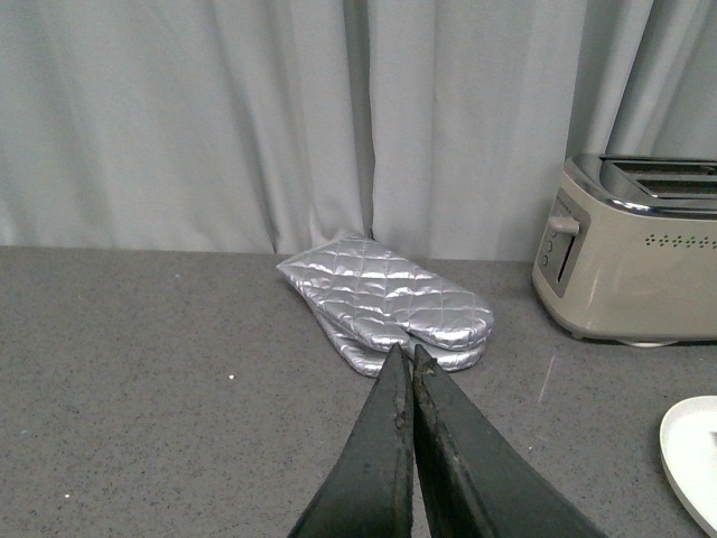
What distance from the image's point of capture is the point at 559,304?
539 mm

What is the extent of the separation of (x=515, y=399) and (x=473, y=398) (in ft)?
0.144

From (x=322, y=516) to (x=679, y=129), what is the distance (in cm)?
74.7

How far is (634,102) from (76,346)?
0.746 m

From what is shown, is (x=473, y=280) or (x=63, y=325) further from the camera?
(x=473, y=280)

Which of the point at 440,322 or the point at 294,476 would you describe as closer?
the point at 294,476

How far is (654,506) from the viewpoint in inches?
14.42

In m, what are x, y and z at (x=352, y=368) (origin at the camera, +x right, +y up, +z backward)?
(-0.006, -0.102, -0.493)

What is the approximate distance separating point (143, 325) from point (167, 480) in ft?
0.738

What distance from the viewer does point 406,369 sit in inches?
3.43

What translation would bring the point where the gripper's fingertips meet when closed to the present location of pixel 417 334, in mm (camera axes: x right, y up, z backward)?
(55, -47, -392)

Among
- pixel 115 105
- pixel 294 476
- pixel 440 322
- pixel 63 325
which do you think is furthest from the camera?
pixel 115 105

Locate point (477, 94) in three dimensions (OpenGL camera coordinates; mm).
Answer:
(151, 228, -561)

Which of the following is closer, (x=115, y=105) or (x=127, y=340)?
(x=127, y=340)

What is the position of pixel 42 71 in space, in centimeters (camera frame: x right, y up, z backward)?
(-39.8, 25.7, -55.8)

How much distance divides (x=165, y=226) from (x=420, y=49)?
17.35 inches

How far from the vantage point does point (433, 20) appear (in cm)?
50.7

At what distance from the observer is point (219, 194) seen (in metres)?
0.646

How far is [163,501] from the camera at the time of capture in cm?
35.7

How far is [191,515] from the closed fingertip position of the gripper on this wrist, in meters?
0.332

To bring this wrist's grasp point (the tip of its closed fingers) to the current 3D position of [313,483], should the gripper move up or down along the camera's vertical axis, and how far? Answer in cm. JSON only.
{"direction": "down", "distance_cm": 15.6}

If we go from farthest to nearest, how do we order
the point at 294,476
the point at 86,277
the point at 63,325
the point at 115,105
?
1. the point at 86,277
2. the point at 115,105
3. the point at 63,325
4. the point at 294,476

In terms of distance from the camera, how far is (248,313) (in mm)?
568

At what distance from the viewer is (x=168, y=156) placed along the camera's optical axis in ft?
2.016

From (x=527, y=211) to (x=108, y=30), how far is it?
1.930ft

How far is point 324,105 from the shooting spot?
0.562 meters

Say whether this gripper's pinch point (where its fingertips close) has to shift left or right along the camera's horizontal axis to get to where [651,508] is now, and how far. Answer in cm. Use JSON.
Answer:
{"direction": "right", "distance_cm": 23.1}
